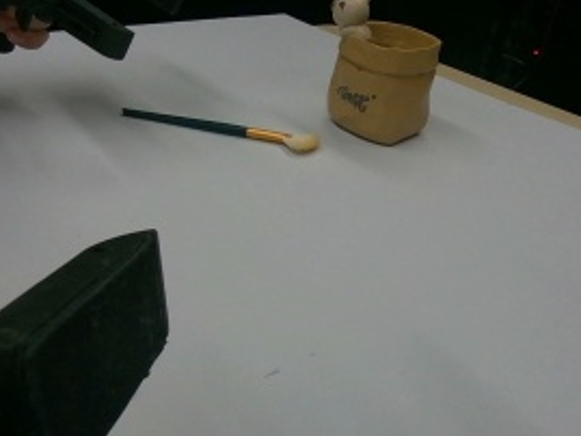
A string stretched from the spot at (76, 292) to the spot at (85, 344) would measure 0.7 centimeters.
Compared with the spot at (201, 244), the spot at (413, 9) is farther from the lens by 122.2 centimeters.
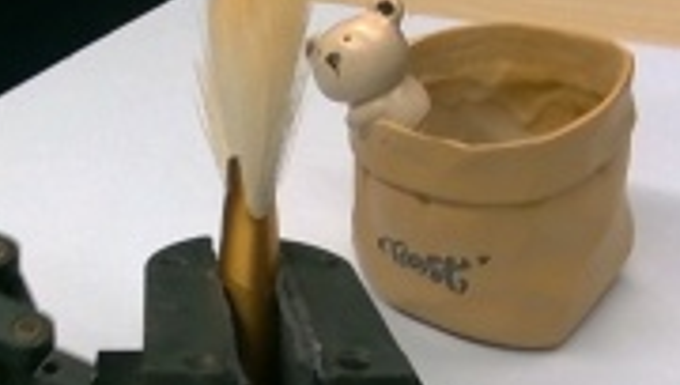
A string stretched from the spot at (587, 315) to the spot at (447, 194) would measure 6.5 centimeters.
